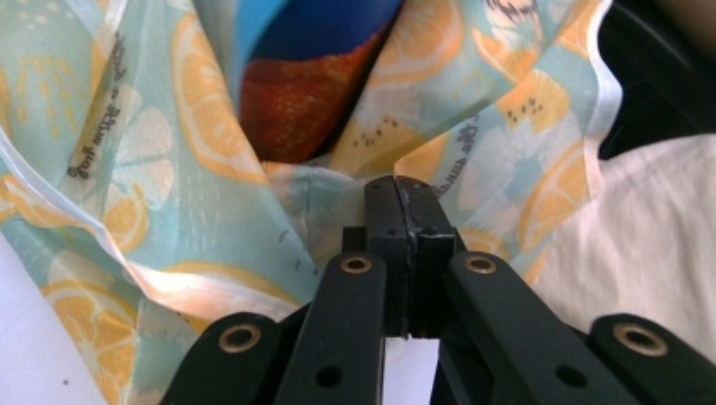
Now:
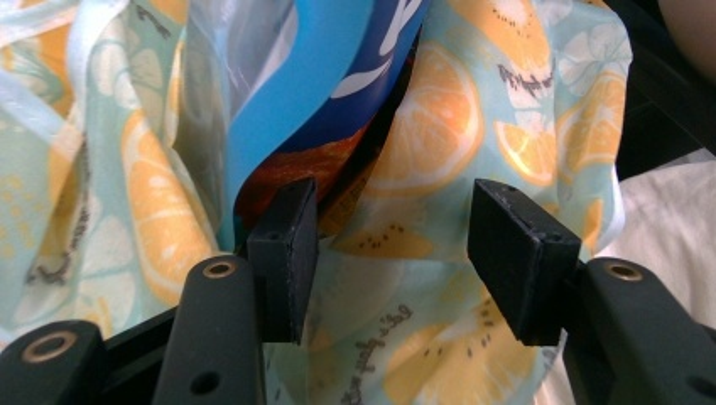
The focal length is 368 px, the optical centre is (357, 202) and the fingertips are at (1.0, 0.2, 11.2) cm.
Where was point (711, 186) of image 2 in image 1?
[699, 156]
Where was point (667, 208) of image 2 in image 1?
[656, 175]
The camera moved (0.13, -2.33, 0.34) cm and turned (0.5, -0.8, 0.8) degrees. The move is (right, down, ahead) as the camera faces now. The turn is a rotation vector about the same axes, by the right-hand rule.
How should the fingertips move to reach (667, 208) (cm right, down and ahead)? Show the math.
Match in image 1: (656, 175)
Lens distortion: small
Corrected for the turn = (656, 175) rotated by (-0.5, 0.8, -0.8) degrees = (664, 174)
Shift in y = 174 - 208 = -34 px
Pixels from centre = 174 - 202 = -28 px
Depth = (focal length · move down - pixels from centre · move ahead) / shift = (368 · (-2.33) - (-28) · 0.34) / (-34) = (-857.44 - (-9.52)) / (-34) = -847.92 / (-34) = 24.9 cm
Right of the camera ≈ 21.2 cm
Down from the camera ≈ 0.4 cm
From the fingertips = (right, down, depth) - fingertips = (21.2, 0.4, 24.9) - (1.0, 0.2, 11.2) = (20.2, 0.2, 13.7) cm
Between the fingers? no
